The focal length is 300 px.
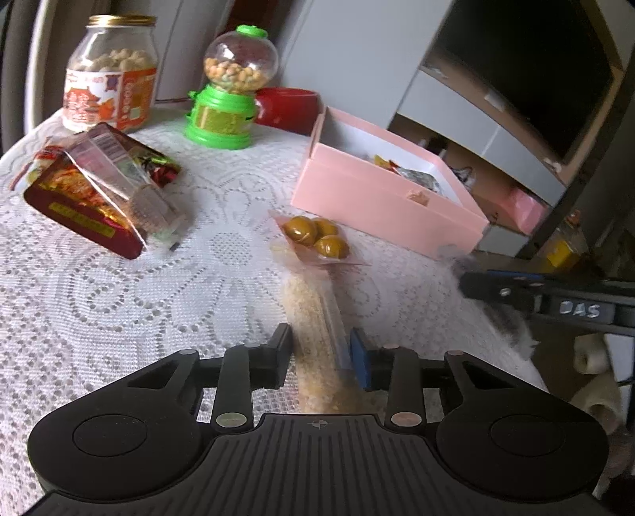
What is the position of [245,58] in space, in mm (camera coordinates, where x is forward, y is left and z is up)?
(258, 78, 219)

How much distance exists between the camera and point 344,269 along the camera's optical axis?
23.4 centimetres

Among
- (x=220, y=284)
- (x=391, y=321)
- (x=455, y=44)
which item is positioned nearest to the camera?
(x=220, y=284)

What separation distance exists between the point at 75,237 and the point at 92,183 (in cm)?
3.7

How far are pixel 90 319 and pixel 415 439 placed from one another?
6.13 inches

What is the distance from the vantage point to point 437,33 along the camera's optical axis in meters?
0.738

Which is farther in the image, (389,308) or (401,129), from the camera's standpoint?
(401,129)

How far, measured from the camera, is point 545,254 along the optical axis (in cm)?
245.5

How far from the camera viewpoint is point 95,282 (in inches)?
5.32

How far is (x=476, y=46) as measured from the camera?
2.991 feet

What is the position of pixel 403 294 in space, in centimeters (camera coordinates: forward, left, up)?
(24.0, -7.1, -2.7)

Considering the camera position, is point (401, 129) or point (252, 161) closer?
point (252, 161)

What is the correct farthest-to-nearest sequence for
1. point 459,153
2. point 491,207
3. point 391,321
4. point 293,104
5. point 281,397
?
1. point 491,207
2. point 459,153
3. point 293,104
4. point 391,321
5. point 281,397

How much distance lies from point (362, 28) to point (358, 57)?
10.4 centimetres

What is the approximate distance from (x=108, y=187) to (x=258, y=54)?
221mm

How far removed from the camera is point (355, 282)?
0.228 m

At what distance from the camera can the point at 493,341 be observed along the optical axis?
24.1 centimetres

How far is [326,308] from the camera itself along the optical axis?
5.99 inches

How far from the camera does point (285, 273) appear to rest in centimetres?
20.4

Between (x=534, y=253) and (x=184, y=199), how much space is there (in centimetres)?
281.1

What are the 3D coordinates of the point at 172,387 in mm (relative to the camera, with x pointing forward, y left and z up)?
(68, 39, -34)

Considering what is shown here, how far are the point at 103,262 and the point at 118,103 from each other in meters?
0.205

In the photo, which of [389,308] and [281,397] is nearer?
[281,397]
